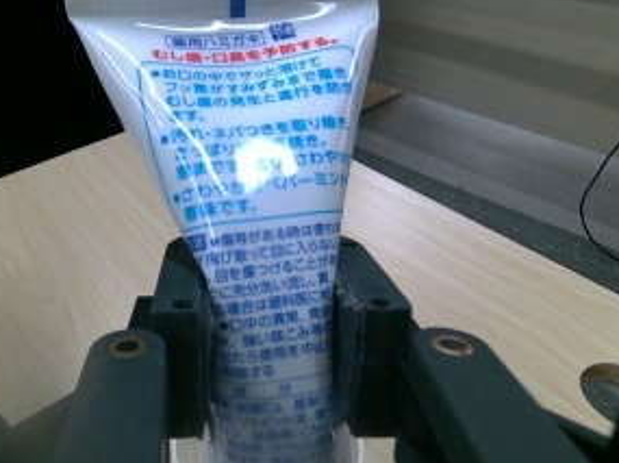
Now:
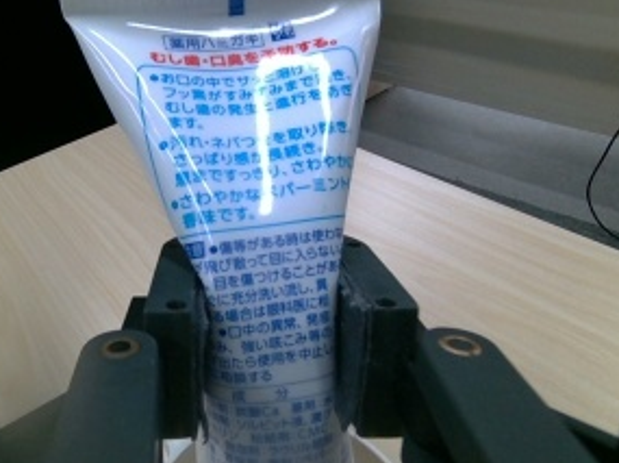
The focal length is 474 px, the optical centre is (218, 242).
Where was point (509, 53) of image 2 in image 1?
[515, 69]
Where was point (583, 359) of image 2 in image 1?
[513, 348]
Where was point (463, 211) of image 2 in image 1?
[438, 224]
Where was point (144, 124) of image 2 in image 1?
moved
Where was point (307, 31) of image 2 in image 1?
moved
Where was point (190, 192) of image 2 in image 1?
moved
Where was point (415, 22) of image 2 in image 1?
[428, 33]
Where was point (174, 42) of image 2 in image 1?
moved
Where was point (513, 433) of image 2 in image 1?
on the gripper
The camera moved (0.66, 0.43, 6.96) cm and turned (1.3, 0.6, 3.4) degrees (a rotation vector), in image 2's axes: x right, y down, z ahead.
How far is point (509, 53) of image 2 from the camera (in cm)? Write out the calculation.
In image 1: (515, 69)
Lens distortion: small
Corrected for the turn = (515, 69) rotated by (-1.3, -0.6, -3.4) degrees = (495, 65)
Disparity in x = 495 - 509 = -14 px
Pixels from centre = 495 - 218 = 277 px
Depth = (focal length × move right - pixels from centre × move ahead) / disparity = (474 × 0.66 - 277 × 6.96) / (-14) = (312.84 - 1927.92) / (-14) = -1615.08 / (-14) = 115.4 cm
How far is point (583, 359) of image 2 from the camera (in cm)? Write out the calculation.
In image 1: (513, 348)
Lens distortion: small
Corrected for the turn = (513, 348) rotated by (-1.3, -0.6, -3.4) degrees = (514, 341)
Disparity in x = 514 - 583 = -69 px
Pixels from centre = 514 - 218 = 296 px
Depth = (focal length × move right - pixels from centre × move ahead) / disparity = (474 × 0.66 - 296 × 6.96) / (-69) = (312.84 - 2060.16) / (-69) = -1747.32 / (-69) = 25.3 cm
